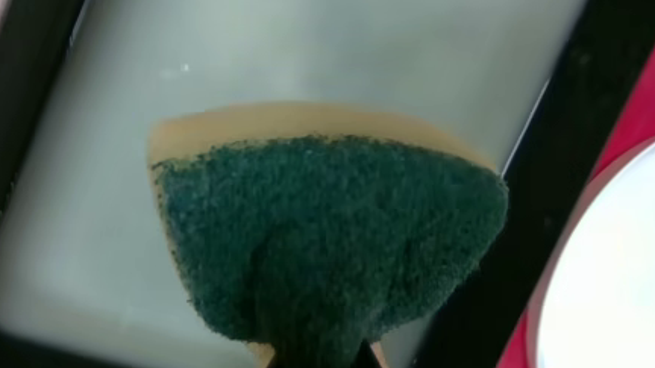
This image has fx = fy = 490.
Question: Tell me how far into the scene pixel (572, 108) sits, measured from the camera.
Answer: 19.1 centimeters

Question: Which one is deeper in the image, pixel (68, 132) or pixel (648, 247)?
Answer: pixel (648, 247)

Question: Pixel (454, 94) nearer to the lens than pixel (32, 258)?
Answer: nope

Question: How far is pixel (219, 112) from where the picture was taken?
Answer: 17.8 centimeters

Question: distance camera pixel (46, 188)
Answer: 16.9 centimeters

